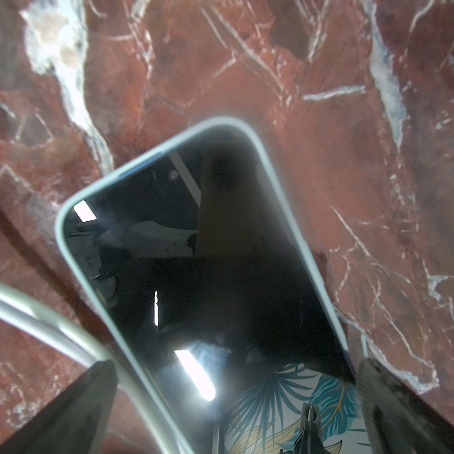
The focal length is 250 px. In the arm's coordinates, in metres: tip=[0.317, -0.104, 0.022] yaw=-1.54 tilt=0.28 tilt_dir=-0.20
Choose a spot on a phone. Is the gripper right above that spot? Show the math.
Phone: at (205, 267)
Spot straight below the gripper: (233, 352)
Offset right in the image ≈ -0.011 m
Offset up in the image ≈ 0.034 m
Image right, in the arm's axes = (cos(yaw), sin(yaw)) = (cos(-1.54), sin(-1.54)) = (0.031, -1.000)
Image up, in the arm's axes = (-sin(yaw), cos(yaw)) = (1.000, 0.031)
Move = offset right × image right + offset up × image up = -0.011 × (0.031, -1.000) + 0.034 × (1.000, 0.031) = (0.034, 0.012) m
New position = tip + move = (0.317, -0.104) + (0.034, 0.012) = (0.351, -0.092) m
Length of the move = √(0.034² + 0.012²) = 0.036 m
Lined up (within 0.02 m)? 0.036 ≥ 0.02, so no
